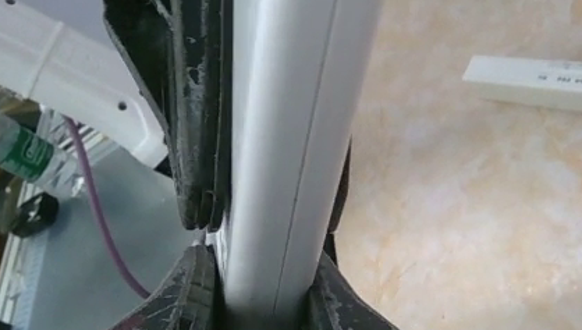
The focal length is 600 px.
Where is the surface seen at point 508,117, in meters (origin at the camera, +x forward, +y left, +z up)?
(0.467, -0.167, 0.036)

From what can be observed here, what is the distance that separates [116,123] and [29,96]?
0.208 feet

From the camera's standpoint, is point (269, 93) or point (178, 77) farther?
point (178, 77)

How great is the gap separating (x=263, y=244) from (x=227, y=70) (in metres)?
0.032

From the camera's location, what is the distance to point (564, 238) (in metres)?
0.391

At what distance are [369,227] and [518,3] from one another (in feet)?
0.754

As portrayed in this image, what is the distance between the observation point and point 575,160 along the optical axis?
41.3cm

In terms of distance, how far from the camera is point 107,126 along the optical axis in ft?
1.497

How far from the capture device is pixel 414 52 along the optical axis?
0.571 m

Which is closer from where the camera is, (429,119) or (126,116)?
(126,116)

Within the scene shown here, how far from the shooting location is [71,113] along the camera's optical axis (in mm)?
447

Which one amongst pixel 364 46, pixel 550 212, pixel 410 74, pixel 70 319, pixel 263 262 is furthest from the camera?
pixel 70 319

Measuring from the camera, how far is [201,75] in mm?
108

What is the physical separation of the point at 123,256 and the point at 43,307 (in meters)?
0.159

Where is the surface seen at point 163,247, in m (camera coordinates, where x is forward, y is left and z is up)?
(0.675, 0.144, -0.093)

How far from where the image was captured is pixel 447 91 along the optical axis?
52.1cm

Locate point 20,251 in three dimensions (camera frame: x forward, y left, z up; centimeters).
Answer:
(91.4, 41.8, -13.3)

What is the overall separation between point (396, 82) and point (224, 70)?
47.6 cm

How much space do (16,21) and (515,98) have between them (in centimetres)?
37.0

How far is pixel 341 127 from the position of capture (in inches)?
3.54

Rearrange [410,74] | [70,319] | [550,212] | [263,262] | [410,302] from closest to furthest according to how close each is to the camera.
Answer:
[263,262] → [550,212] → [410,302] → [410,74] → [70,319]

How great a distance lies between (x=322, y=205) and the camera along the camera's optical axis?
0.325 feet

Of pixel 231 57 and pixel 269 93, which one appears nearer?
pixel 269 93
